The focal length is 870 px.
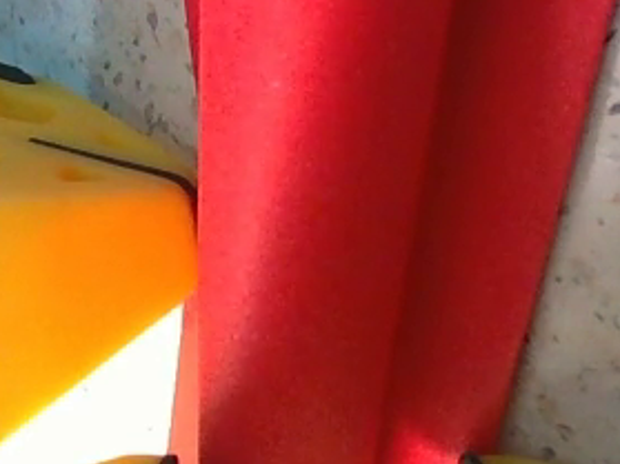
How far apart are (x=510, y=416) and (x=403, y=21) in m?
0.046

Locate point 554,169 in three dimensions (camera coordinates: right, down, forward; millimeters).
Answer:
(21, -5, 76)

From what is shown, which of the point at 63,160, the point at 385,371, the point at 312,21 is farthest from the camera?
the point at 63,160

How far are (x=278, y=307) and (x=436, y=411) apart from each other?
0.073 feet

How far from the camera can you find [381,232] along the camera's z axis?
75 mm

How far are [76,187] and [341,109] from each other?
4.4 centimetres

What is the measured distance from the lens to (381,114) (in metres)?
0.069

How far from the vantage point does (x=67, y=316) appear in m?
0.102

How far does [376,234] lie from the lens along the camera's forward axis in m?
0.075

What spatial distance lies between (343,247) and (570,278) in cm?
2.3

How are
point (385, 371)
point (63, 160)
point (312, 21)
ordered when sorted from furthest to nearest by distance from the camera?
point (63, 160), point (385, 371), point (312, 21)

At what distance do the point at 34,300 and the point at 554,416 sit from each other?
57 mm

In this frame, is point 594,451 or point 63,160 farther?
point 63,160

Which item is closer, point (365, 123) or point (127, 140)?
point (365, 123)

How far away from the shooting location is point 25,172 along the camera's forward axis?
0.102m

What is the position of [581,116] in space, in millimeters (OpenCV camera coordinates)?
(23, -10, 74)

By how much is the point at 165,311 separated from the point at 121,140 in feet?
0.080

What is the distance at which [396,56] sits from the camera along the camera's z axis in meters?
0.067

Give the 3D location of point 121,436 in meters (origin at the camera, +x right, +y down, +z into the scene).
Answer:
(-0.036, 0.039, 0.168)

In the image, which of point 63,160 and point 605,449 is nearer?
point 605,449

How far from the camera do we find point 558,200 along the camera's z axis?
7.8cm

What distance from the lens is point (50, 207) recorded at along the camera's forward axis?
0.097 meters

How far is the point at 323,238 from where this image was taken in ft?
0.242
